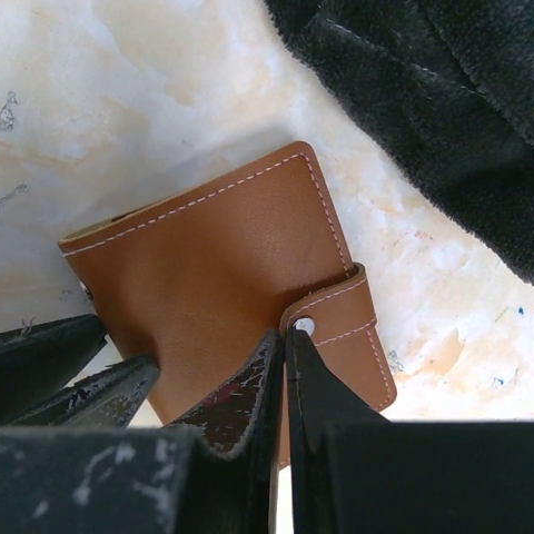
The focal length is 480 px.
[INFO] gripper tip distance to the wallet @ [218, 266]: 30 millimetres
